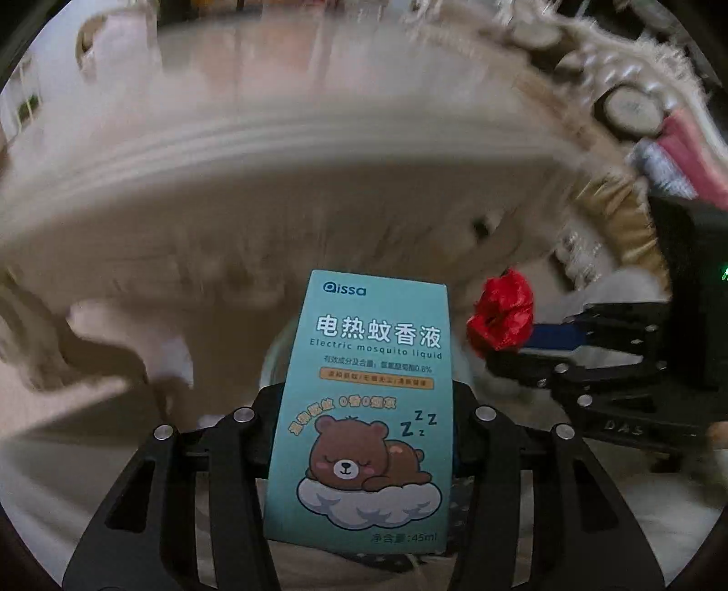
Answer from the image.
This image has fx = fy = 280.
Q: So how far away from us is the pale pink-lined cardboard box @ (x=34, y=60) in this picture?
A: I can't see the pale pink-lined cardboard box here.
Q: At which pixel can you see a teal box, and how far away, in millimetres?
A: (x=364, y=405), 67 mm
Q: How long would a straight line from the spot at (x=471, y=267) to the spot at (x=539, y=367) be?
A: Roughly 402 mm in a straight line.
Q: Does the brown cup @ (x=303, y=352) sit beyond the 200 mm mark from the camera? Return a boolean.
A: I'd need a view that shows the brown cup, and this one doesn't.
Q: What's the camera's distance to the spot at (x=442, y=135)?
A: Roughly 131 mm from the viewpoint.
